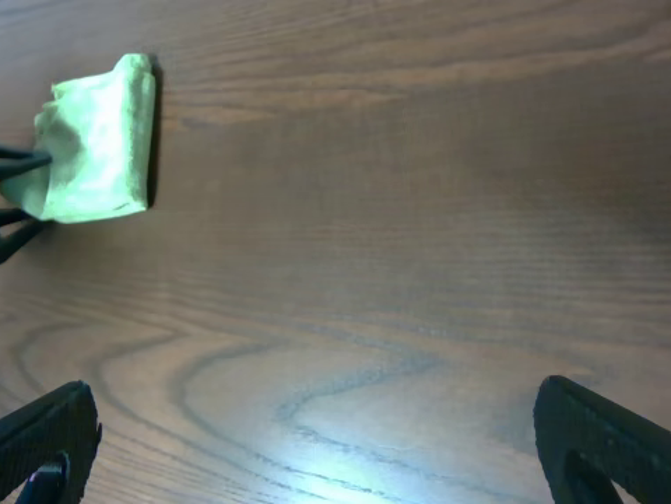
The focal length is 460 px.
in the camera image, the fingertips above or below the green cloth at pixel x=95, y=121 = below
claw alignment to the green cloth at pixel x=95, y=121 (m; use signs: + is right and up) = (-0.211, +0.002)
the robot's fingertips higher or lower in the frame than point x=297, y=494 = higher
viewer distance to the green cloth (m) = 0.444
